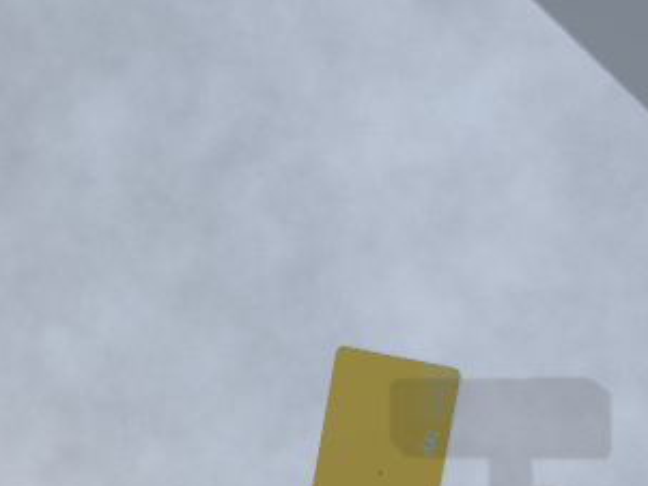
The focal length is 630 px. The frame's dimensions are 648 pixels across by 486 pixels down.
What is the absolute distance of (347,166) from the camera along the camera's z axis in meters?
0.277

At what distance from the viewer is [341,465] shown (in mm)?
268

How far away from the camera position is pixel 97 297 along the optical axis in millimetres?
299

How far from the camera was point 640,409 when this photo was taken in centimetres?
24.3

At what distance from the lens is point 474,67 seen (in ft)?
0.878

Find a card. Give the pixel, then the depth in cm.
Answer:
[382,454], 26.4 cm

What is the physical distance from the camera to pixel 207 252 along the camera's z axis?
28.9 centimetres

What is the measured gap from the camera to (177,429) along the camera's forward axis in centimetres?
28.6

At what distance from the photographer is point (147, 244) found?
29.5 cm
